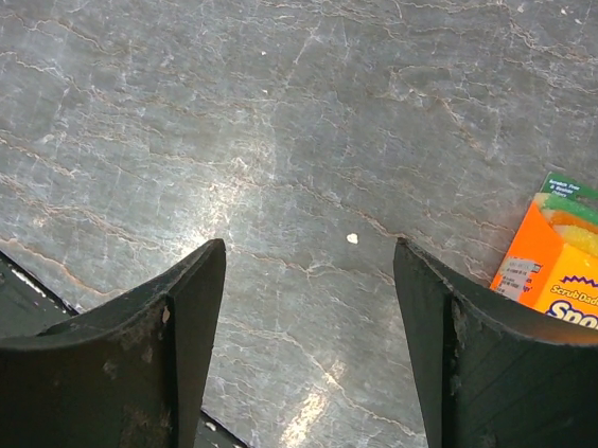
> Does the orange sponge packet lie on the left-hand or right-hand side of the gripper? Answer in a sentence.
To line up with the orange sponge packet, the gripper must shift right.
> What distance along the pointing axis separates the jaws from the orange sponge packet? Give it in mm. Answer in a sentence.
Depth-wise, along the approach, the orange sponge packet lies in front of the fingers by 13 mm.
